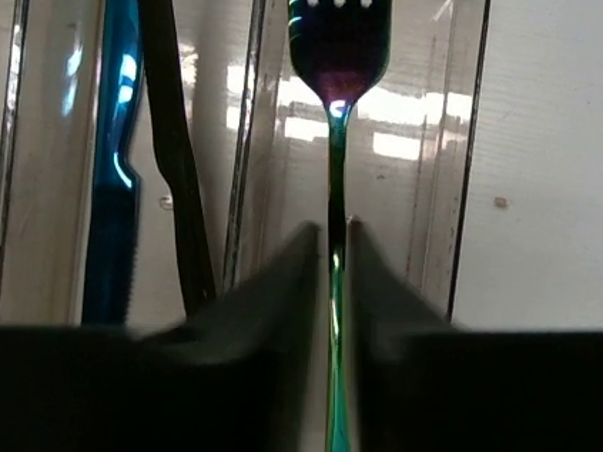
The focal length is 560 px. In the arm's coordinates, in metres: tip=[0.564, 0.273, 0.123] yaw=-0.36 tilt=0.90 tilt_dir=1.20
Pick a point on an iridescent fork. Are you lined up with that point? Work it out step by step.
Iridescent fork: at (337, 42)
Spot straight below the gripper: (340, 211)
Offset right in the image ≈ 0.000 m
Offset up in the image ≈ 0.047 m
Image right, in the arm's axes = (cos(yaw), sin(yaw)) = (cos(-0.36), sin(-0.36)) = (0.936, -0.352)
Image up, in the arm's axes = (-sin(yaw), cos(yaw)) = (0.352, 0.936)
Move = offset right × image right + offset up × image up = 0.000 × (0.936, -0.352) + 0.047 × (0.352, 0.936) = (0.017, 0.044) m
Goal = tip + move = (0.564, 0.273) + (0.017, 0.044) = (0.581, 0.317) m
Length of the move = √(0.017² + 0.044²) = 0.047 m
Lined up (within 0.02 m)? 0.047 ≥ 0.02, so no
